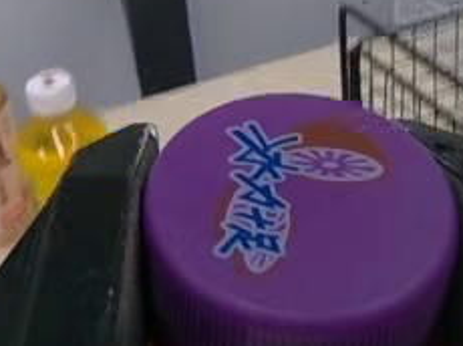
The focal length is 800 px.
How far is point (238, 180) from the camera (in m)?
0.079
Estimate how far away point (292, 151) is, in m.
0.082
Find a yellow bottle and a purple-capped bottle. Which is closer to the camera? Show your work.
Yellow bottle: at (65, 127), depth ≈ 49.2 cm
Purple-capped bottle: at (302, 230), depth ≈ 7.3 cm
Compare the depths: 7.3 < 49.2
Closer: purple-capped bottle
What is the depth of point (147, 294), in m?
0.075
